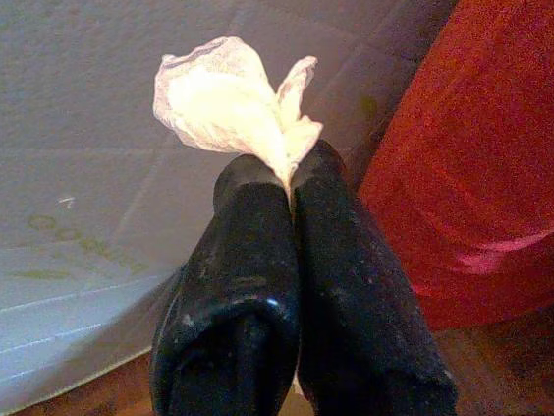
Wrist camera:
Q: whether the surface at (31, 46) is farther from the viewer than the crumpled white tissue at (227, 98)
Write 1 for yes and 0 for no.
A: 1
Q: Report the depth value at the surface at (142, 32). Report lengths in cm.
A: 14.4 centimetres.
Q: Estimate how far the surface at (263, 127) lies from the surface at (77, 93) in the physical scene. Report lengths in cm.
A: 11.3 centimetres.
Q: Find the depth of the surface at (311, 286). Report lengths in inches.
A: 2.3 inches.
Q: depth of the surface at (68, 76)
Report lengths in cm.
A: 15.0 centimetres.
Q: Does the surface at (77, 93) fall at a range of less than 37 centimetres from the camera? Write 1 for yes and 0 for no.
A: 1
